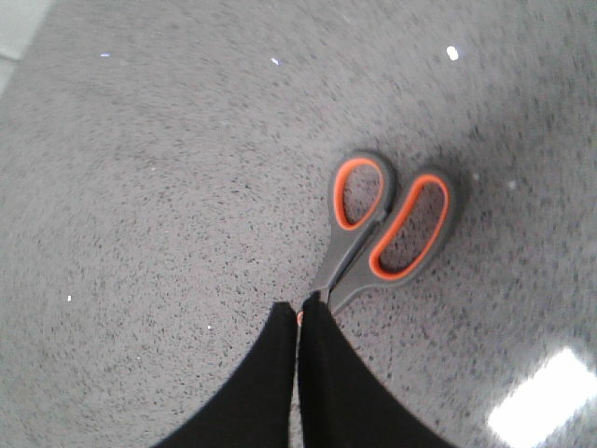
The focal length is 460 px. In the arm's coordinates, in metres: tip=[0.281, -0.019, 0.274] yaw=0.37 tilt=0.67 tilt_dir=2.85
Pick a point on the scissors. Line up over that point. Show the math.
Scissors: at (351, 268)
Where the gripper would land: (443, 279)
Gap right in the image ≈ -0.051 m
Gap up in the image ≈ 0.003 m
Image right, in the arm's axes = (cos(yaw), sin(yaw)) = (cos(0.37), sin(0.37)) = (0.932, 0.362)
Image up, in the arm's axes = (-sin(yaw), cos(yaw)) = (-0.362, 0.932)
Move = gap right × image right + gap up × image up = -0.051 × (0.932, 0.362) + 0.003 × (-0.362, 0.932) = (-0.049, -0.016) m
New position = tip + move = (0.281, -0.019) + (-0.049, -0.016) = (0.232, -0.035) m
Length of the move = √((-0.049)² + (-0.016)²) = 0.052 m
Lined up to begin with (within 0.02 m)? 0.052 ≥ 0.02, so no
